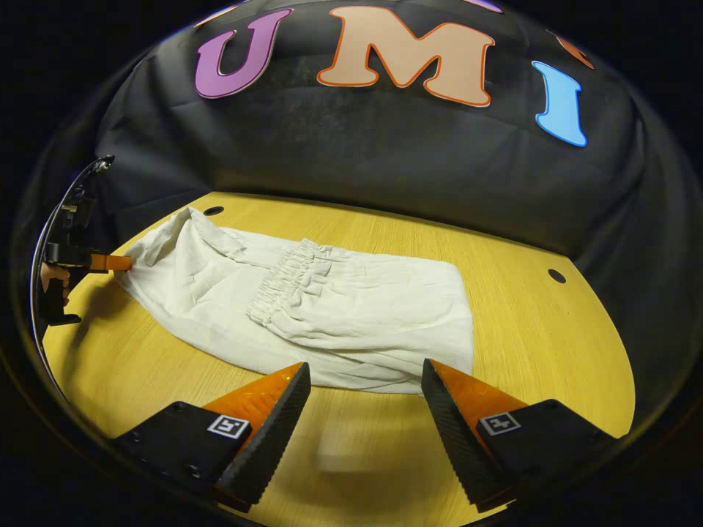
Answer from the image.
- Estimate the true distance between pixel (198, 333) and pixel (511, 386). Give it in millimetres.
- 371 mm.
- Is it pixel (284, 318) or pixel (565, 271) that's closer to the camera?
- Pixel (284, 318).
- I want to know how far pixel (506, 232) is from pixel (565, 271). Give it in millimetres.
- 211 mm.
